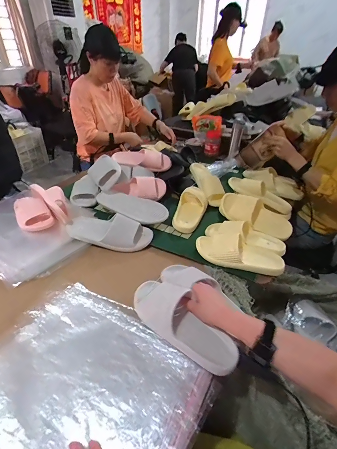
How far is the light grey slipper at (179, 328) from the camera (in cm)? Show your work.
Edges: (140, 285), (236, 364)
True size across the view ≈ 27.8 cm
Size in pixels = √((236 − 140)² + (364 − 285)²) = 124 px
Focal length ≈ 250 px
Depth = focal length × true size / size in pixels = 250 × 27.8 / 124 = 56.0 cm
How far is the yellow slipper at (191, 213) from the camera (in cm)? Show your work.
Edges: (198, 188), (182, 233)
True size across the view ≈ 17.9 cm
Size in pixels = √((198 − 182)² + (233 − 188)²) = 48 px
Depth = focal length × true size / size in pixels = 250 × 17.9 / 48 = 93.2 cm
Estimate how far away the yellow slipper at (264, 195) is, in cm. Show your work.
Edges: (229, 178), (292, 209)
True size across the view ≈ 26.9 cm
Size in pixels = √((292 − 229)² + (209 − 178)²) = 70 px
Depth = focal length × true size / size in pixels = 250 × 26.9 / 70 = 96.1 cm
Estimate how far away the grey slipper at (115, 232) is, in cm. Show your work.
Edges: (73, 220), (150, 242)
True size across the view ≈ 26.3 cm
Size in pixels = √((150 − 73)² + (242 − 220)²) = 80 px
Depth = focal length × true size / size in pixels = 250 × 26.3 / 80 = 82.2 cm
